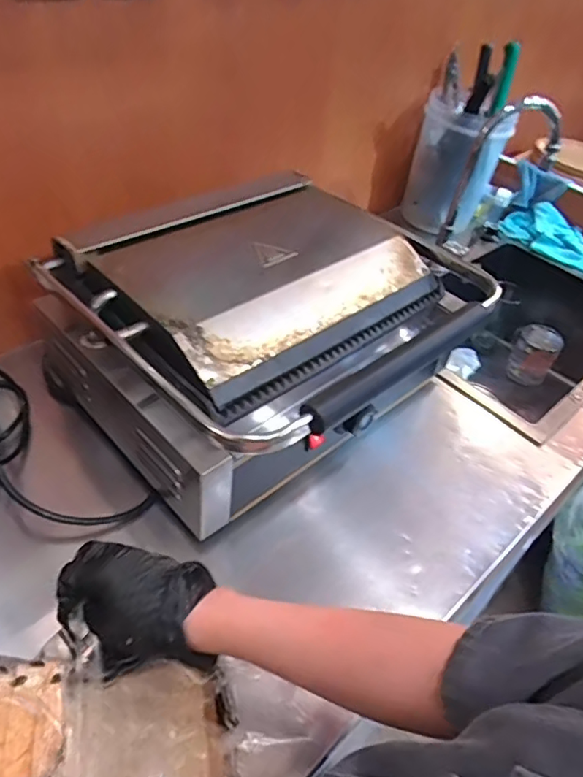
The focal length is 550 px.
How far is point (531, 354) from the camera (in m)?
1.08
